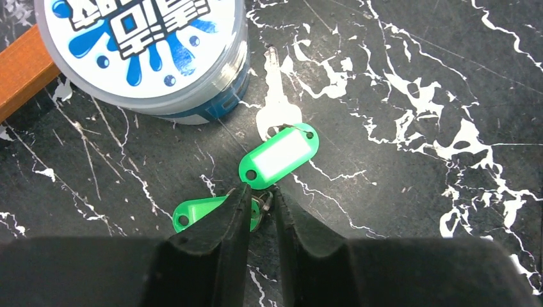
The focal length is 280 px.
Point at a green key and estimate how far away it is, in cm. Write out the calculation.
Pixel: (287, 150)
Opposite edges: (243, 181), (315, 130)
Span in pixels = sqrt((315 - 243)^2 + (181 - 130)^2) = 88 px
Actual span ≈ 4.9 cm
Distance from the camera = focal length * actual span / span in pixels = 280 * 4.9 / 88 = 15.6 cm
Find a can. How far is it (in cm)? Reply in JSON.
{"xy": [152, 54], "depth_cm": 8.5}
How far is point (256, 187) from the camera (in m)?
0.155
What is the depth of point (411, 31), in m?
0.157
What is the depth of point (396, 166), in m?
0.159
